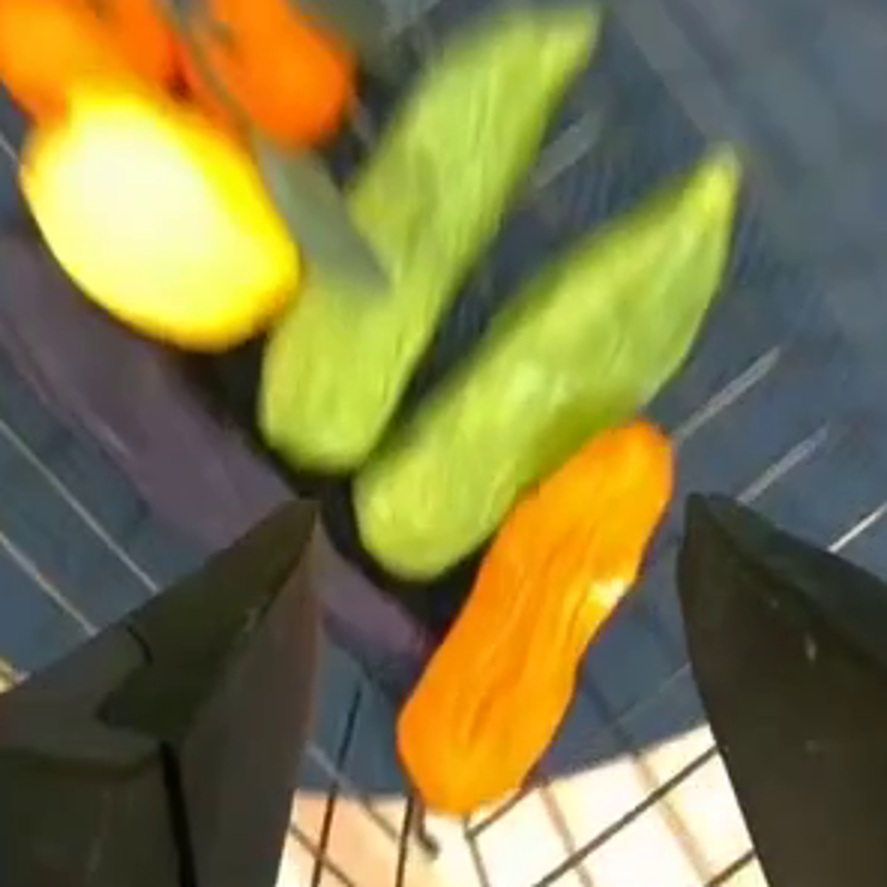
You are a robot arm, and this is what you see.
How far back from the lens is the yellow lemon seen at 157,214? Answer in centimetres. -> 21.5 cm
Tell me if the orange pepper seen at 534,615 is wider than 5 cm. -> nope
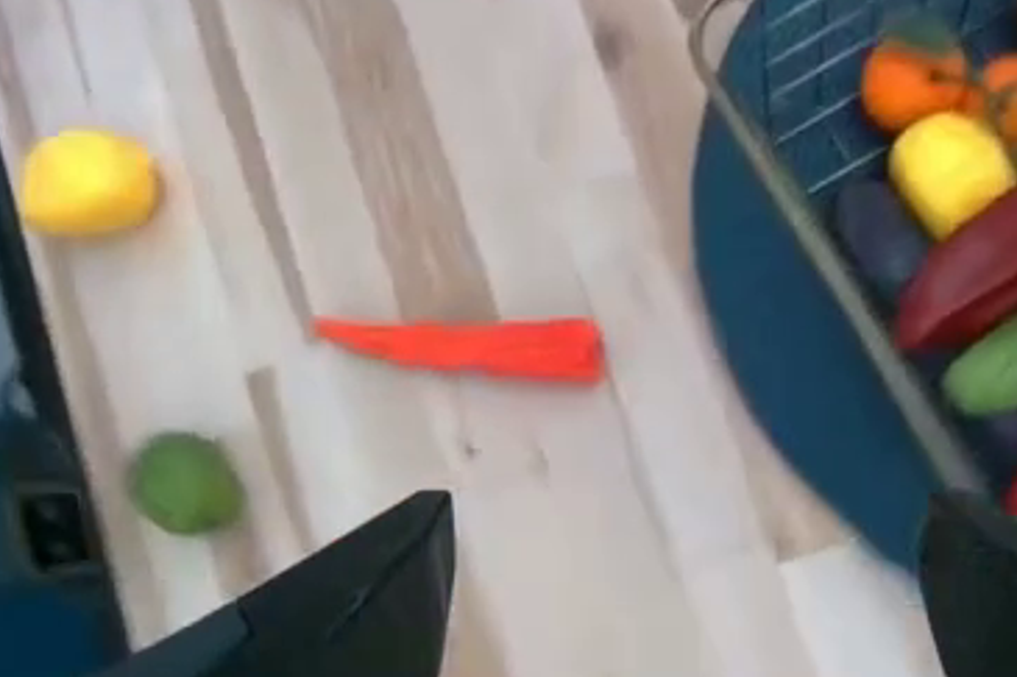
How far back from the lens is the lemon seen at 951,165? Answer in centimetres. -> 36.9 cm
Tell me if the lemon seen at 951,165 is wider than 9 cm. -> nope
